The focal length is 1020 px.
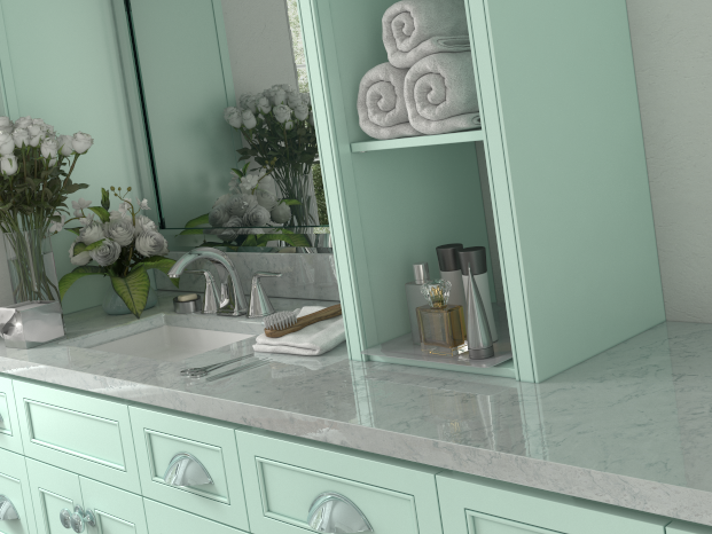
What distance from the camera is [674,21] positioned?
1928 mm

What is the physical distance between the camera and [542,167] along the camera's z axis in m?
1.81

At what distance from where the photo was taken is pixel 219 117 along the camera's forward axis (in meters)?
3.08

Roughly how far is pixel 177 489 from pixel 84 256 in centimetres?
110

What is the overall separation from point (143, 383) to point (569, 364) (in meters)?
0.93

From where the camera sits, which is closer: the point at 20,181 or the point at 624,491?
the point at 624,491

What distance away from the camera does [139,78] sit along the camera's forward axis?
11.0ft

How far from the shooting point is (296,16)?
8.93 feet

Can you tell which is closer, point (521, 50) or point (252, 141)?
point (521, 50)

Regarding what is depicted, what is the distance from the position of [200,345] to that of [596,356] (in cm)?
139

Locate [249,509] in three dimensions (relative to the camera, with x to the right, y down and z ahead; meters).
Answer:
(-0.21, 0.47, 2.05)

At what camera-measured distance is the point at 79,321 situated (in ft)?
10.3

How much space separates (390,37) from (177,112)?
55.7 inches

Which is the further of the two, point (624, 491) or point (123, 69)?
point (123, 69)

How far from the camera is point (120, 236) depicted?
3.06 meters

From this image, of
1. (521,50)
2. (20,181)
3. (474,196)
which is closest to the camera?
(521,50)

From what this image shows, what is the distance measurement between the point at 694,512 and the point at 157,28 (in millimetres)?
2445

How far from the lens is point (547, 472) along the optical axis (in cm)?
146

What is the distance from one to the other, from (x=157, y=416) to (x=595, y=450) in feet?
3.60

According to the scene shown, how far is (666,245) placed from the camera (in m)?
2.06

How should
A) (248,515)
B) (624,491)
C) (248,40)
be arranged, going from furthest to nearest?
1. (248,40)
2. (248,515)
3. (624,491)

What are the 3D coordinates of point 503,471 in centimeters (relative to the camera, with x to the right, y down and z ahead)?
(22, 30, 152)

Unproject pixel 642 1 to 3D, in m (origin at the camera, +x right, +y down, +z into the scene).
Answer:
(0.57, -0.53, 1.97)
